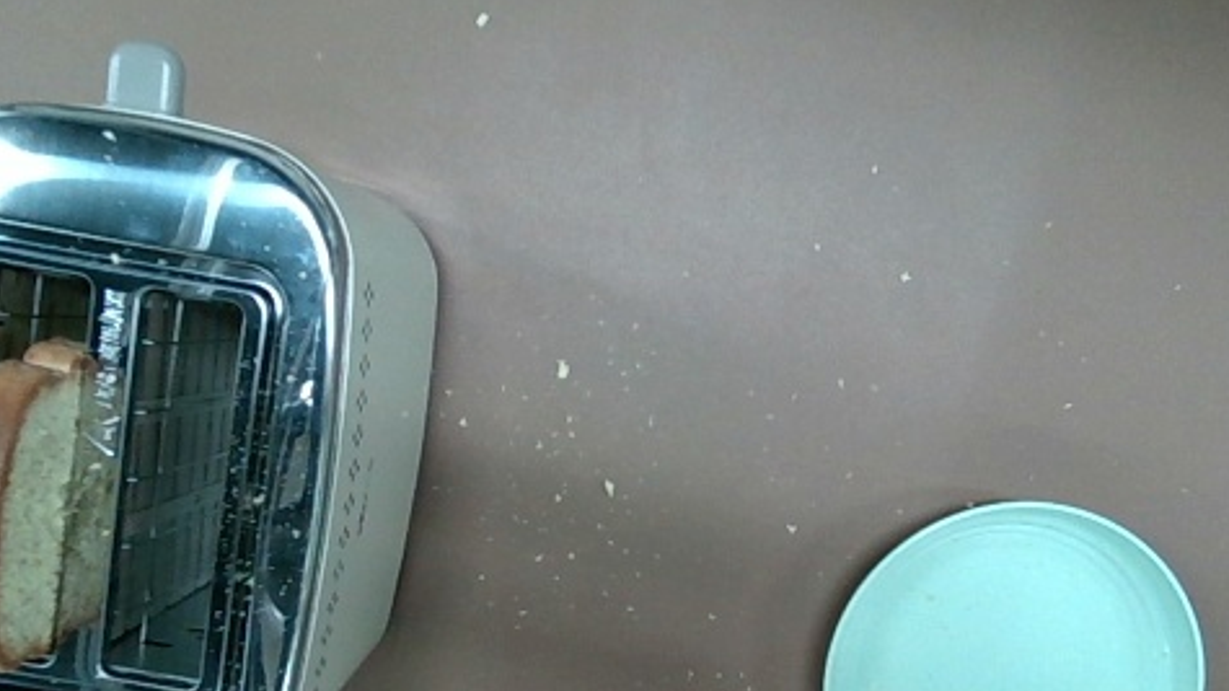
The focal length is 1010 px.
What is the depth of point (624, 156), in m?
0.505
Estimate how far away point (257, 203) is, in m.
0.328
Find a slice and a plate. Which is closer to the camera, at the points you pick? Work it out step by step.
Slice: pixel (24, 498), depth ≈ 30.9 cm
Plate: pixel (1018, 658), depth ≈ 53.3 cm
Comparison: 30.9 < 53.3
Closer: slice
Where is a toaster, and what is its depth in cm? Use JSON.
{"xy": [247, 296], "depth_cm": 33.3}
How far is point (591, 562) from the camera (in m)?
0.532
